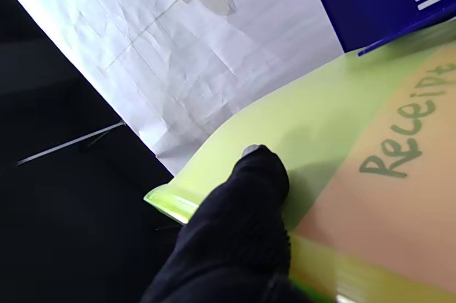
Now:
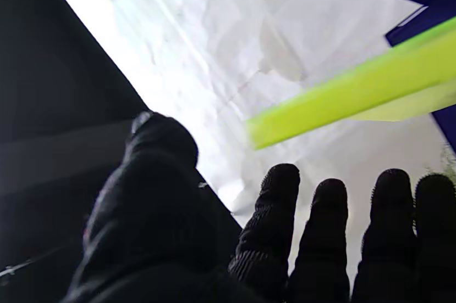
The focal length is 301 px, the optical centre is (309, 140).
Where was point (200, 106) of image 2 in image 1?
[109, 34]
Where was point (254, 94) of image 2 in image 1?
[174, 26]
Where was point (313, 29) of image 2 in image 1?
out of view
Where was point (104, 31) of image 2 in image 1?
out of view
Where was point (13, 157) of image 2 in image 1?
out of view
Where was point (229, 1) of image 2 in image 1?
out of view
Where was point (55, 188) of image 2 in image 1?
out of view
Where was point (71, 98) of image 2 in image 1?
out of view
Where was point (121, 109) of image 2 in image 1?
[10, 27]
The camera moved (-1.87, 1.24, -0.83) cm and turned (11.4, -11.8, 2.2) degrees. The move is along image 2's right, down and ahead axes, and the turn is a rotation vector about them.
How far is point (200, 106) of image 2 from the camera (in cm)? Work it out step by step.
Match in image 1: (109, 34)
Lens distortion: small
With the camera's turn undone = (109, 34) rotated by (-11.4, 11.8, -2.2) degrees = (193, 110)
Shift in x = 193 - 200 = -7 px, too small to triangulate
Depth by eye ≈ 78.4 cm
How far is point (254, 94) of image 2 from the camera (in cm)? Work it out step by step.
Match in image 1: (174, 26)
Lens distortion: small
With the camera's turn undone = (174, 26) rotated by (-11.4, 11.8, -2.2) degrees = (245, 99)
Shift in x = 245 - 254 = -9 px, too small to triangulate
Depth by eye ≈ 68.8 cm
